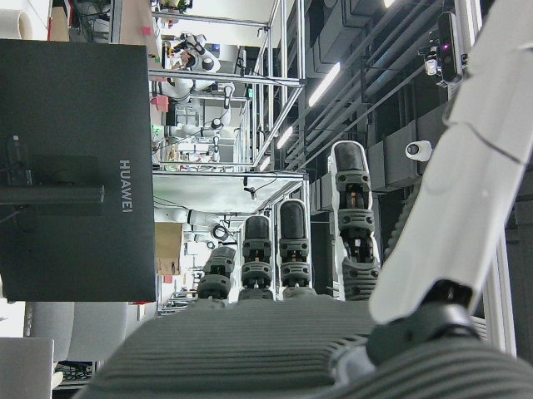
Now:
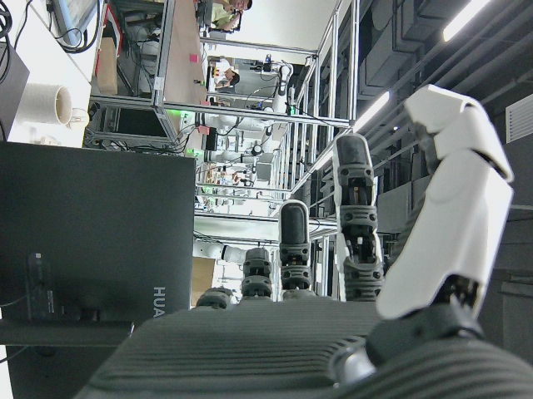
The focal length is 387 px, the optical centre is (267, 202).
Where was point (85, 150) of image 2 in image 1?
[49, 42]
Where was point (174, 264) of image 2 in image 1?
[135, 139]
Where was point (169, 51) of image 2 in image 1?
[121, 17]
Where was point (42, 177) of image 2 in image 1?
[15, 66]
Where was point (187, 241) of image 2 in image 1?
[145, 118]
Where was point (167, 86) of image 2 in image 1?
hidden
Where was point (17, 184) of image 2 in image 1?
out of view
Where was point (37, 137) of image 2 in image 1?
hidden
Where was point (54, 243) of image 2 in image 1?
[29, 126]
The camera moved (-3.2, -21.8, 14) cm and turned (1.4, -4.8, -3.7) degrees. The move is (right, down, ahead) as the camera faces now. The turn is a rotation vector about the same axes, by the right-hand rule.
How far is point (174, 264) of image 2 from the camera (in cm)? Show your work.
Same point in image 1: (135, 139)
Lens distortion: small
Corrected for the turn = (135, 139) rotated by (-1.4, 4.8, 3.7) degrees = (175, 143)
Shift in y = 143 − 264 = -121 px
Pixels from centre = 143 − 202 = -59 px
Depth = (focal length × move down − pixels from centre × move ahead) ÷ shift = (387 × (-21.8) − (-59) × 14) ÷ (-121) = (-8436.6 − (-826)) ÷ (-121) = -7610.6 ÷ (-121) = 62.9 cm
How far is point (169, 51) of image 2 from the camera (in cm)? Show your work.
Same point in image 1: (121, 17)
Lens distortion: small
Corrected for the turn = (121, 17) rotated by (-1.4, 4.8, 3.7) degrees = (170, 25)
Shift in y = 25 − 51 = -26 px
Pixels from centre = 25 − 202 = -177 px
Depth = (focal length × move down − pixels from centre × move ahead) ÷ shift = (387 × (-21.8) − (-177) × 14) ÷ (-26) = (-8436.6 − (-2478)) ÷ (-26) = -5958.6 ÷ (-26) = 229.2 cm
